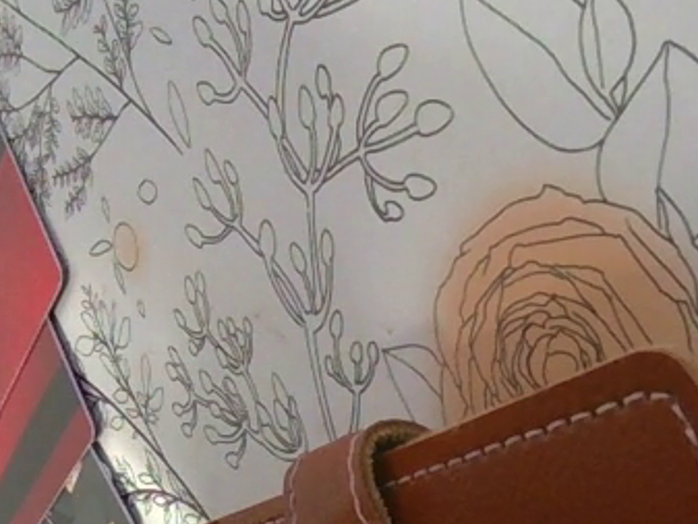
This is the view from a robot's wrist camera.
Seen from the camera, the spot at (x=417, y=137) lies at a depth of 10.9 centimetres.
Seen from the camera, the spot at (x=593, y=307) lies at a depth of 9.2 centimetres.
Seen from the camera, the spot at (x=79, y=487) lies at a depth of 19.0 centimetres.
